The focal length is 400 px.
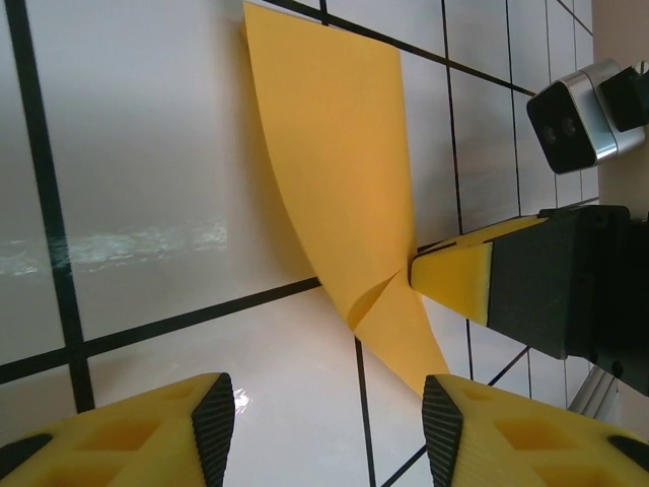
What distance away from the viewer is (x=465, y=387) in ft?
0.27

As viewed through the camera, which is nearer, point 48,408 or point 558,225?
point 48,408

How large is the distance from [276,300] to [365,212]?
0.06 m

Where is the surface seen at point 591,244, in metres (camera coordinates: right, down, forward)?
(0.112, -0.001, 0.165)

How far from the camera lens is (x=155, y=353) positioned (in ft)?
0.35

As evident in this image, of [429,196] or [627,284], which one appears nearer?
[627,284]

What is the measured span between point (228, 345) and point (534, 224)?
12.9 centimetres

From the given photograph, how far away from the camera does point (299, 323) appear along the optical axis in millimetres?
144

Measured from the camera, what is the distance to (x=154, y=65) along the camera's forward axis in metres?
0.11

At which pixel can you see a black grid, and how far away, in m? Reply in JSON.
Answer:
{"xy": [50, 203], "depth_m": 0.091}

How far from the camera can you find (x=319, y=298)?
0.15 meters

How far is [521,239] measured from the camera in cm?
16.1

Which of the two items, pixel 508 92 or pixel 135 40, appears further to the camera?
pixel 508 92

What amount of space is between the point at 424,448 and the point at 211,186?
17.1 cm

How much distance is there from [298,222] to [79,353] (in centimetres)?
7.5

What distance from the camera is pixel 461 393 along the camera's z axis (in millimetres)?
79

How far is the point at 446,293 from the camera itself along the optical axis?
0.17m

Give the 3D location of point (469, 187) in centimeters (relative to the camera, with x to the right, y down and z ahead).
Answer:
(8.8, -3.5, 24.1)
